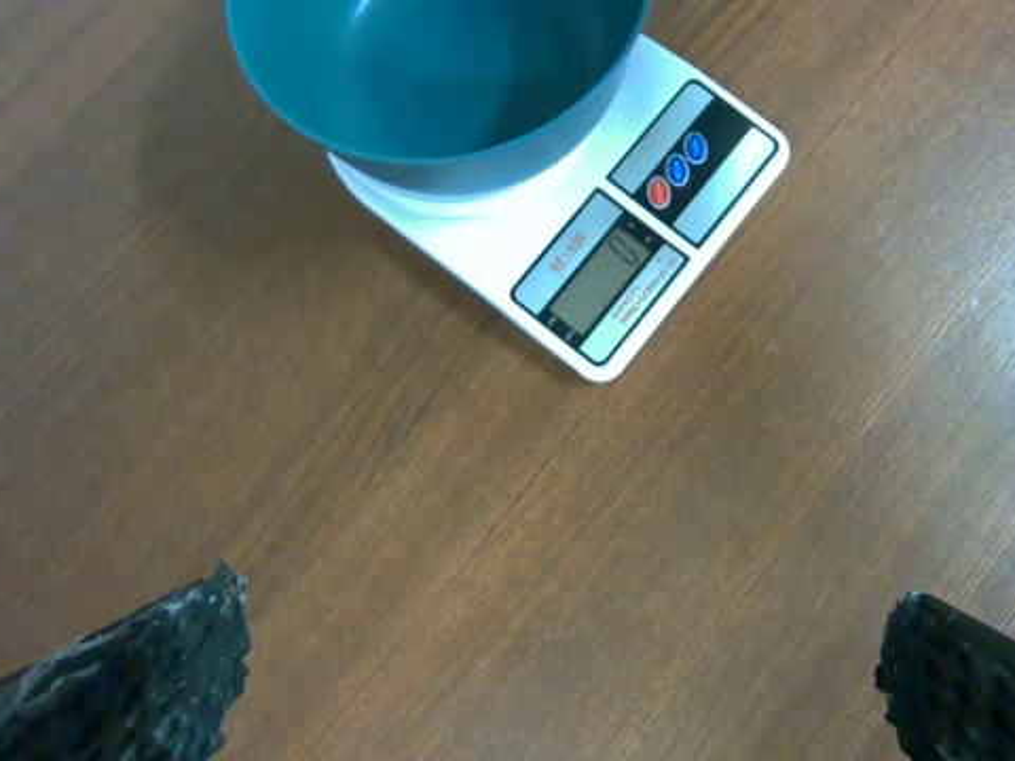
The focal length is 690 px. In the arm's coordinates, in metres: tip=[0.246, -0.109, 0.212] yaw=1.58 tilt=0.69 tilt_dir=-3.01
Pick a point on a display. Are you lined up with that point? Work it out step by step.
Display: pixel (620, 256)
Where the gripper would land if it went straight down: (623, 564)
Gap right in the image ≈ 0.000 m
Gap up in the image ≈ 0.140 m
Image right, in the arm's axes = (cos(yaw), sin(yaw)) = (cos(1.58), sin(1.58)) = (-0.009, 1.000)
Image up, in the arm's axes = (-sin(yaw), cos(yaw)) = (-1.000, -0.009)
Move = gap right × image right + gap up × image up = 0.000 × (-0.009, 1.000) + 0.140 × (-1.000, -0.009) = (-0.140, -0.001) m
New position = tip + move = (0.246, -0.109) + (-0.140, -0.001) = (0.106, -0.110) m
Length of the move = √((-0.140)² + (-0.001)²) = 0.140 m
Lined up (within 0.02 m)? 0.140 ≥ 0.02, so no
